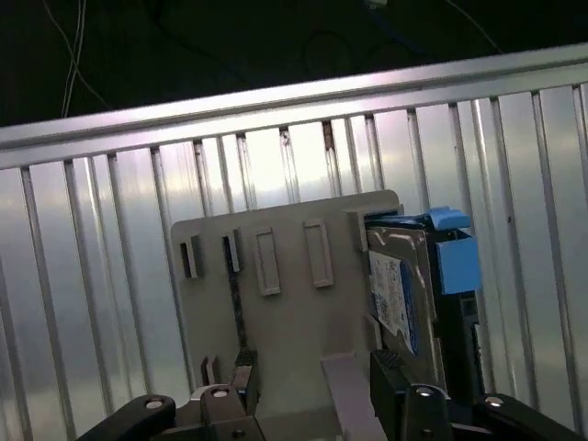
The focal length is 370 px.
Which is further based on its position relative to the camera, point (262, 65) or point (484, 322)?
point (262, 65)

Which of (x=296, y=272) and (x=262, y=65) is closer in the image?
(x=296, y=272)

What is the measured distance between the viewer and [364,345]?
1.074ft

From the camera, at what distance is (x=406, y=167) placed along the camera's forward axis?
33.4 cm

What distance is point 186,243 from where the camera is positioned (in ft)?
0.992

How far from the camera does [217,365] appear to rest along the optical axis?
32.2 centimetres

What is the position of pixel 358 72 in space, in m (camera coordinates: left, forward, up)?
(-0.212, 1.152, 0.483)

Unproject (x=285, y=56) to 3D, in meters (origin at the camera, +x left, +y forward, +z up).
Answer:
(0.021, 1.145, 0.530)

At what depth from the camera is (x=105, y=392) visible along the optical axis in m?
0.334

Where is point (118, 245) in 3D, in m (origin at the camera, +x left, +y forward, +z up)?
(0.158, 0.330, -0.019)

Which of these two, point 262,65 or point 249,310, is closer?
point 249,310

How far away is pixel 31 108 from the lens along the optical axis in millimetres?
1143

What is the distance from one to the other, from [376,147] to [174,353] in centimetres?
26.6

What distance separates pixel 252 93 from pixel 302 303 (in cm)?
19.4

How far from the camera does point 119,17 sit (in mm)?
1136

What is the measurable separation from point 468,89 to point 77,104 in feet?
3.929

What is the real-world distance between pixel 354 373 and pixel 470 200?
0.189 m

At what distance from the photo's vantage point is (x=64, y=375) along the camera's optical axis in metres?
0.334

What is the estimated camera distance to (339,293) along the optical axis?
32.6cm

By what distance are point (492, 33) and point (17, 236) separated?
1370mm

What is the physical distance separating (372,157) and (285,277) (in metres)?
0.136
